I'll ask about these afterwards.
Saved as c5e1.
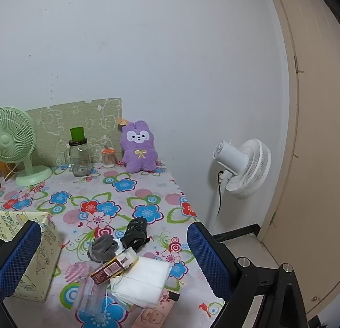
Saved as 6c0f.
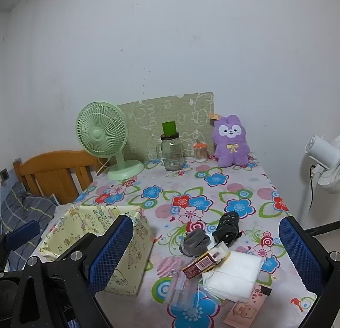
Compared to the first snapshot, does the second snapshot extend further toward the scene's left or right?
Left.
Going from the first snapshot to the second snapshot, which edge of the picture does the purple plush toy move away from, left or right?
Left.
